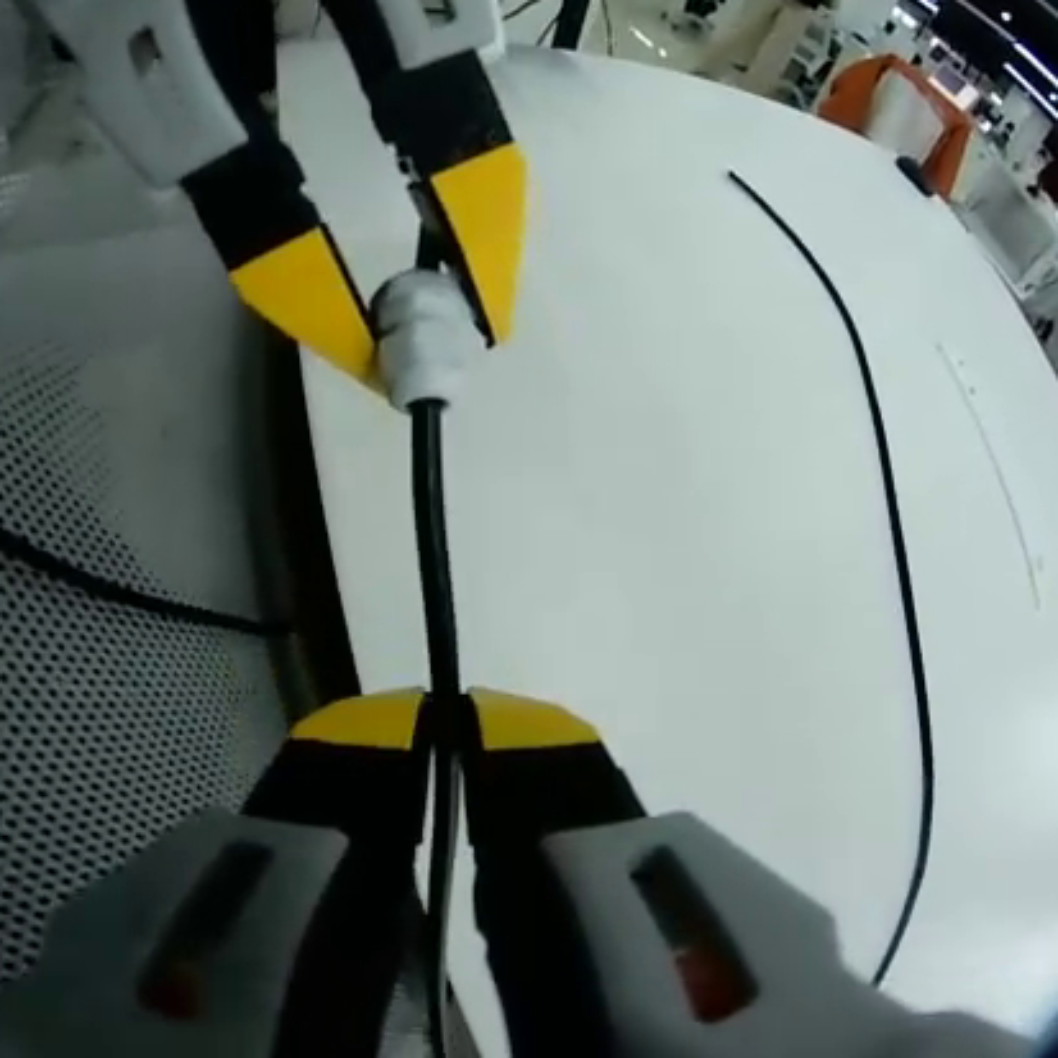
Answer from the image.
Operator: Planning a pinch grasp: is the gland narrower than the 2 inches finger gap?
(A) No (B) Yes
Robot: B
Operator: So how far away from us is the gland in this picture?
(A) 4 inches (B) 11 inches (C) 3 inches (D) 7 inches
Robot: A
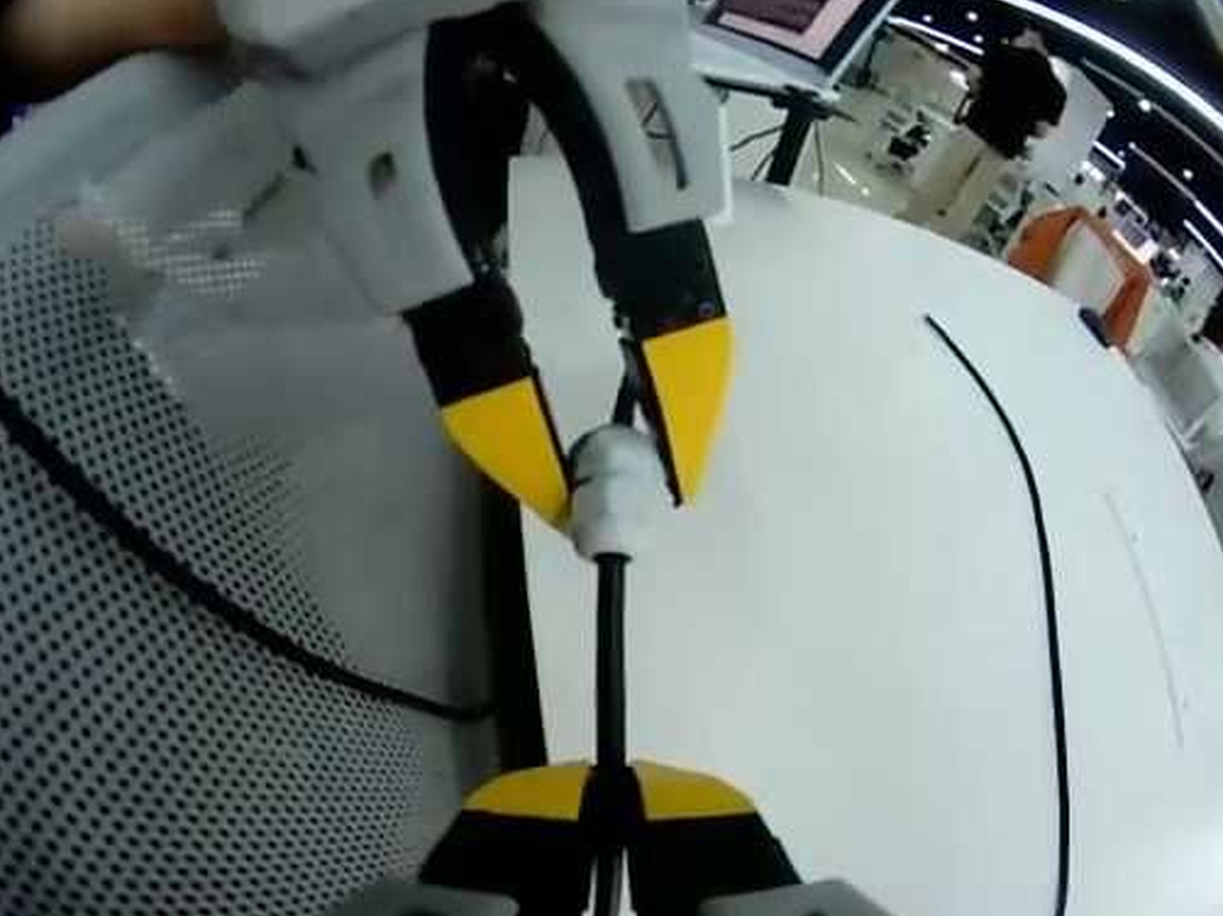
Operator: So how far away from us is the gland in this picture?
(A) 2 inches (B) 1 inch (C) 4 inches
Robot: C
